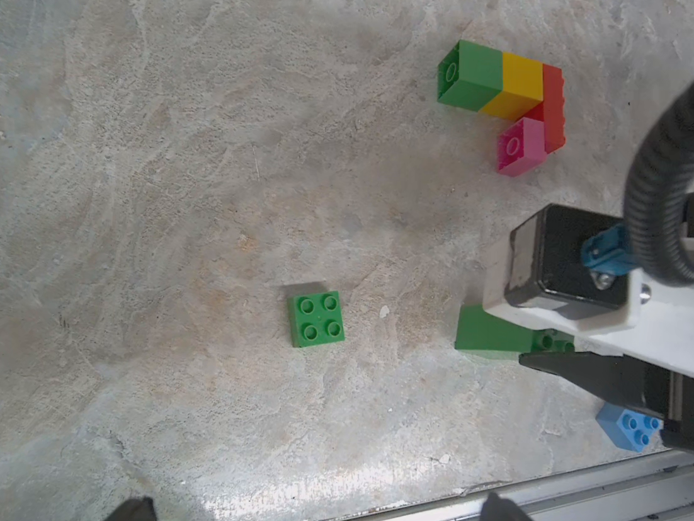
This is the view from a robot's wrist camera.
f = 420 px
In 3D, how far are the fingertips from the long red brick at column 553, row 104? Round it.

0.35m

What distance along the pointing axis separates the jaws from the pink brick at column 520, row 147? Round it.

0.28m

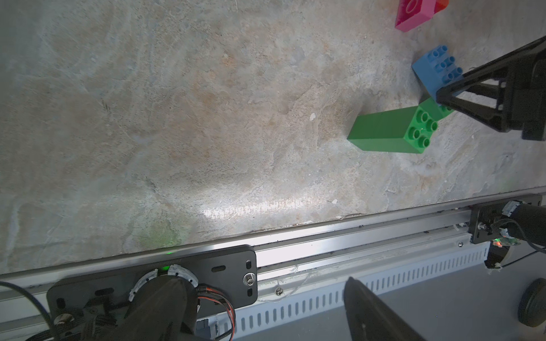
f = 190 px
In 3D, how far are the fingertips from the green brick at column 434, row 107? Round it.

0.32m

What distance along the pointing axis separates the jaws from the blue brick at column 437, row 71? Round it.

0.21m

